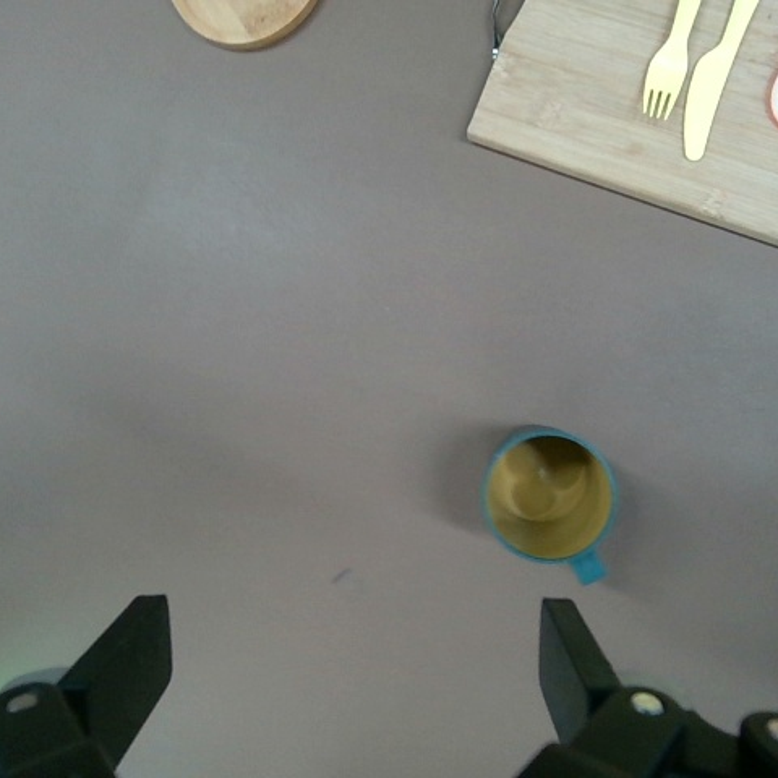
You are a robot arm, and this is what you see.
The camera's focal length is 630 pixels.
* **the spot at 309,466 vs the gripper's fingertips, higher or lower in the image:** higher
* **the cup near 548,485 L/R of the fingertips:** right
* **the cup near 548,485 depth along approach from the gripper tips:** 317 millimetres
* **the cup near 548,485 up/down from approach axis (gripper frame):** down 34 millimetres
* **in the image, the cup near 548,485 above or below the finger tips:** above
